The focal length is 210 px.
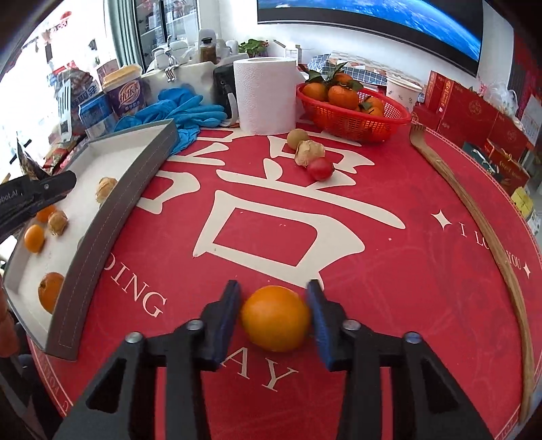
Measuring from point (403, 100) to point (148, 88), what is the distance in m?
0.466

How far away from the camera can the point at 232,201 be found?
0.176 metres

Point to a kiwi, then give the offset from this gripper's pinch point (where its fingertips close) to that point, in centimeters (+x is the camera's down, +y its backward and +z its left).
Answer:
(297,138), offset (-13.6, -7.8, -2.5)

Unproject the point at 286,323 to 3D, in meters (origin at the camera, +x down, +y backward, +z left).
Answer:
(0.044, -0.093, -0.006)

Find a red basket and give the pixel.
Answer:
(393, 117)

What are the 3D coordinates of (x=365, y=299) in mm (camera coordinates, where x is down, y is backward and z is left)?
(45, -122, -60)

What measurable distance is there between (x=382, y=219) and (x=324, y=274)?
7.6 cm

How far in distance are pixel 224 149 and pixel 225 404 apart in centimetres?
24.5

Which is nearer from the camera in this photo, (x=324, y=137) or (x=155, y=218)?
(x=155, y=218)

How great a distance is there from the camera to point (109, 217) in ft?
0.456

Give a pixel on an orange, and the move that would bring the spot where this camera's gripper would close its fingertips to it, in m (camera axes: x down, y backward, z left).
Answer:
(276, 318), offset (0.005, 0.036, -0.001)

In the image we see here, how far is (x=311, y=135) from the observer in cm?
24.9

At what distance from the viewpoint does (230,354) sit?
0.104m

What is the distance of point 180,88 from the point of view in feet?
0.842

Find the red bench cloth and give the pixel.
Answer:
[390, 305]

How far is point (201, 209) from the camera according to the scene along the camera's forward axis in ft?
0.566

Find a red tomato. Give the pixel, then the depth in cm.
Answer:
(320,168), 17.8 cm

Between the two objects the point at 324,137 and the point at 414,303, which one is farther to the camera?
the point at 324,137

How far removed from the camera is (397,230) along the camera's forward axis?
0.155 meters

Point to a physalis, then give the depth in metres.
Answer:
(309,152), 0.186 metres

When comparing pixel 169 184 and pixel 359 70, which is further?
pixel 359 70

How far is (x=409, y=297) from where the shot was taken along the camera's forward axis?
11.9 centimetres

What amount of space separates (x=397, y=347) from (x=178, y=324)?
0.122 metres
